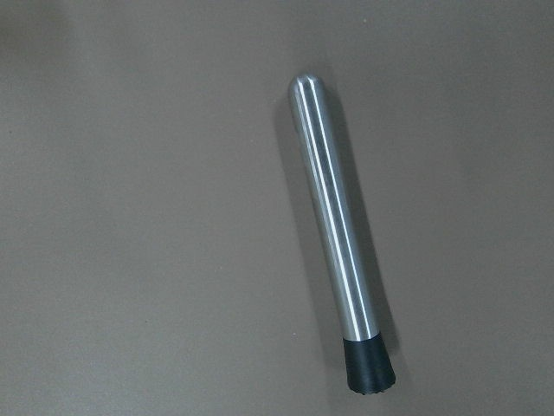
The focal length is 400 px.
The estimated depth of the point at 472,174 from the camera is 27.9 centimetres.
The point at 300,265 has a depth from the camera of 27.8 centimetres.
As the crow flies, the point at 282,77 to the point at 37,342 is 24.4 centimetres.
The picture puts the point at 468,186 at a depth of 28.0 centimetres.
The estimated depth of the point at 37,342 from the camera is 27.2 centimetres.
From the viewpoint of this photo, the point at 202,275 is 27.5 centimetres away.
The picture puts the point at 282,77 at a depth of 26.8 centimetres.
